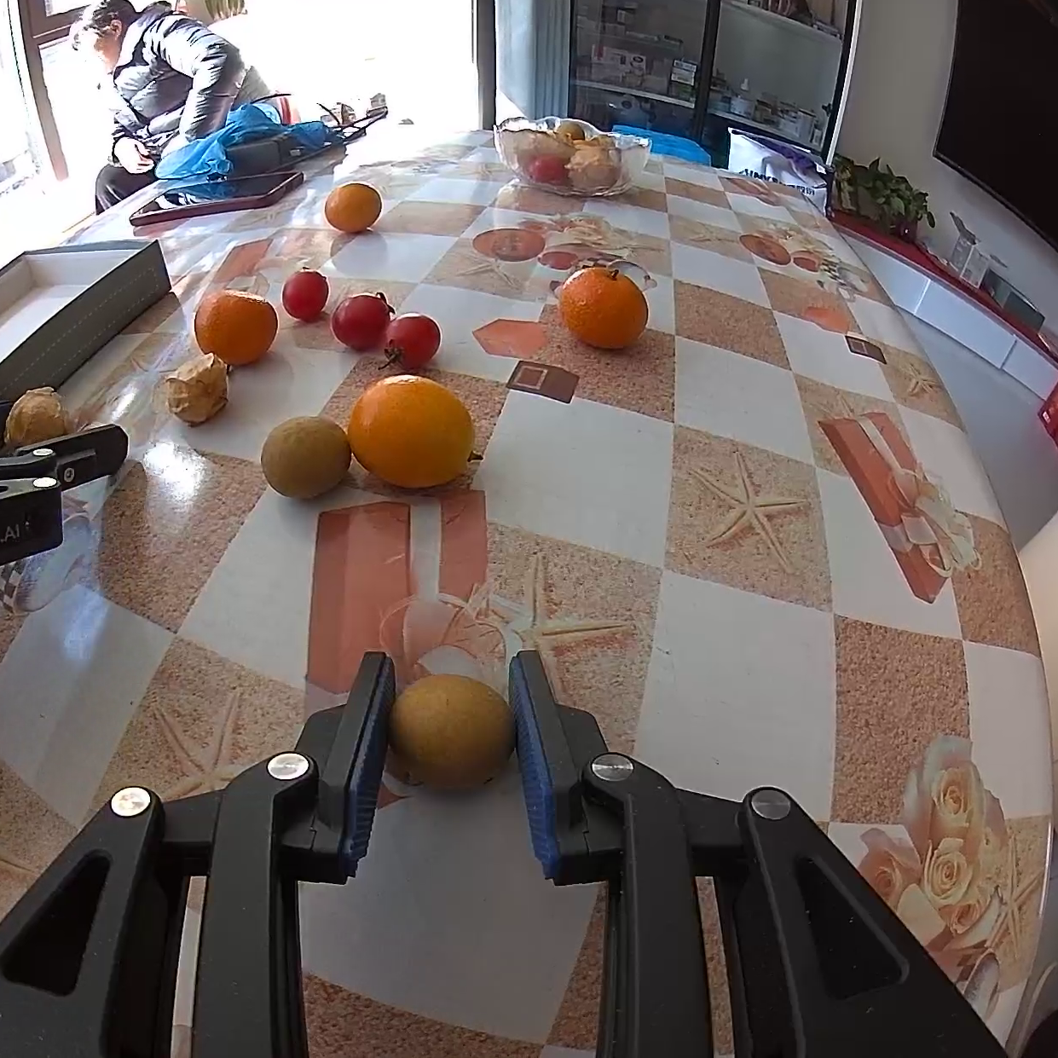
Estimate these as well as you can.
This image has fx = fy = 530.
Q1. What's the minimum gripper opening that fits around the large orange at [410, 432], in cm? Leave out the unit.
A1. 3.7

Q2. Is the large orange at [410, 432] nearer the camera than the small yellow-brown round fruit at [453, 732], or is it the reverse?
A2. small yellow-brown round fruit

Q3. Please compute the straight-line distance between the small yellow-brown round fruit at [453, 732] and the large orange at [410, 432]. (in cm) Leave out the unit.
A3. 8.2

